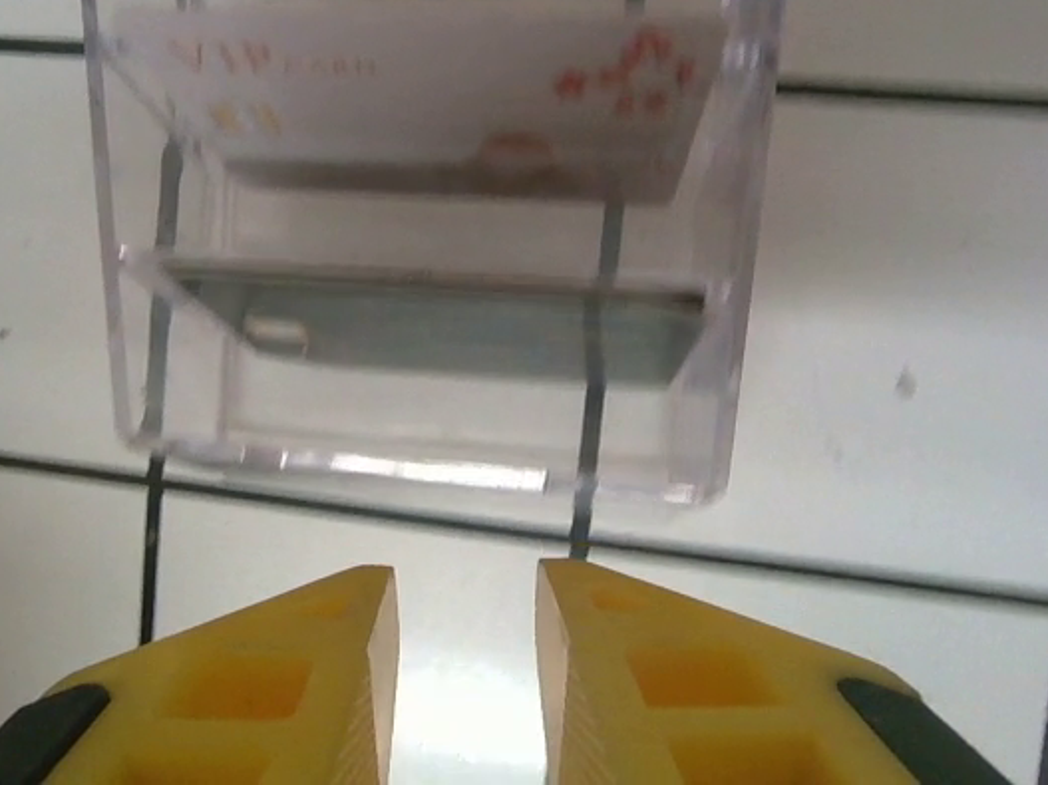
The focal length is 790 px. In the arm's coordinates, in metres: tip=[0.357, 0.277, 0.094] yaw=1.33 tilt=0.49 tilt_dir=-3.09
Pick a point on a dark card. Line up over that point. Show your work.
Dark card: pixel (450, 324)
Going straight down, the gripper lands at: (517, 473)
Error right in the image ≈ -0.007 m
Error up in the image ≈ 0.033 m
Image right, in the arm's axes = (cos(yaw), sin(yaw)) = (cos(1.33), sin(1.33)) = (0.238, 0.971)
Image up, in the arm's axes = (-sin(yaw), cos(yaw)) = (-0.971, 0.238)
Move = error right · image right + error up · image up = -0.007 · (0.238, 0.971) + 0.033 · (-0.971, 0.238) = (-0.034, 0.001) m
Target = tip + move = (0.357, 0.277) + (-0.034, 0.001) = (0.323, 0.278) m
Distance to move = √((-0.034)² + 0.001²) = 0.034 m
Lined up before moving (within 0.02 m)? 0.034 ≥ 0.02, so no
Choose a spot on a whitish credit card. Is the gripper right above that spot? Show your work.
Whitish credit card: pixel (430, 98)
Going straight down, the gripper lands at: (517, 473)
Error right in the image ≈ -0.007 m
Error up in the image ≈ 0.068 m
Image right, in the arm's axes = (cos(yaw), sin(yaw)) = (cos(1.33), sin(1.33)) = (0.238, 0.971)
Image up, in the arm's axes = (-sin(yaw), cos(yaw)) = (-0.971, 0.238)
Move = error right · image right + error up · image up = -0.007 · (0.238, 0.971) + 0.068 · (-0.971, 0.238) = (-0.068, 0.009) m
Target = tip + move = (0.357, 0.277) + (-0.068, 0.009) = (0.289, 0.286) m
Distance to move = √((-0.068)² + 0.009²) = 0.069 m
Lined up (within 0.02 m)? 0.069 ≥ 0.02, so no
